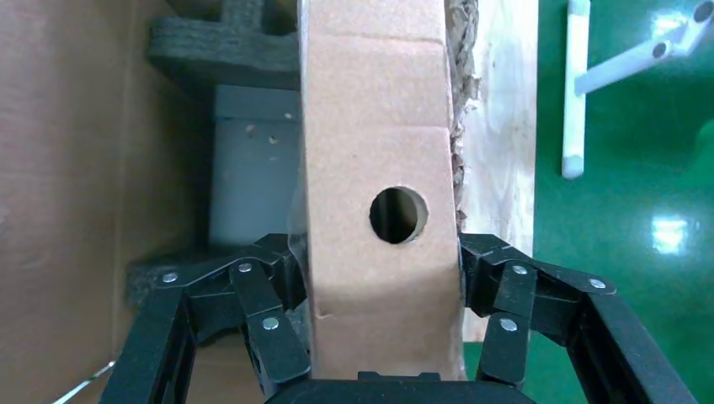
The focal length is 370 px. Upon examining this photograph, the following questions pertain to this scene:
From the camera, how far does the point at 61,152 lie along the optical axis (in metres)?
0.292

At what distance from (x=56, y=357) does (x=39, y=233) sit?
11.6cm

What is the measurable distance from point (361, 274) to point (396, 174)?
0.112 ft

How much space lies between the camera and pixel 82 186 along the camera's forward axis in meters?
0.322

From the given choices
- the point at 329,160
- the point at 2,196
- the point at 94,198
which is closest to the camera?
the point at 329,160

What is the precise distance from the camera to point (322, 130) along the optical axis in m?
0.116

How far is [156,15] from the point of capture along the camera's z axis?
0.394 meters

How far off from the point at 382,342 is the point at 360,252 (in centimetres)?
3.0

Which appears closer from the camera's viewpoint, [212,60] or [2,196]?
[2,196]

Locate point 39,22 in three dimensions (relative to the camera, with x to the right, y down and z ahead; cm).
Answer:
(-23.3, -13.4, 26.5)

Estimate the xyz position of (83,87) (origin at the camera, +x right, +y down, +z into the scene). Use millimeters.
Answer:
(-236, -101, 311)

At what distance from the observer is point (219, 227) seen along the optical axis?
0.479 m

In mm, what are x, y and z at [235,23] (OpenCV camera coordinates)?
(-130, -191, 383)

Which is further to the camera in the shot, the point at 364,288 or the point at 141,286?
the point at 141,286

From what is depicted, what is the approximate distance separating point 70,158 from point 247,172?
193 millimetres

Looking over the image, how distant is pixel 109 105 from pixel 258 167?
172 millimetres

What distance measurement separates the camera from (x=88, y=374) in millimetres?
358

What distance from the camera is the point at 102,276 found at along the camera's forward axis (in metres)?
0.360

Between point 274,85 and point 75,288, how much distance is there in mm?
291

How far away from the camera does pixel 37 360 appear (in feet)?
0.968

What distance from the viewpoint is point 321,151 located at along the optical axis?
0.116 m

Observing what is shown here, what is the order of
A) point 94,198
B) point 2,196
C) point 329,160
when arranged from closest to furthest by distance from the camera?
point 329,160 < point 2,196 < point 94,198

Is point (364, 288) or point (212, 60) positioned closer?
point (364, 288)
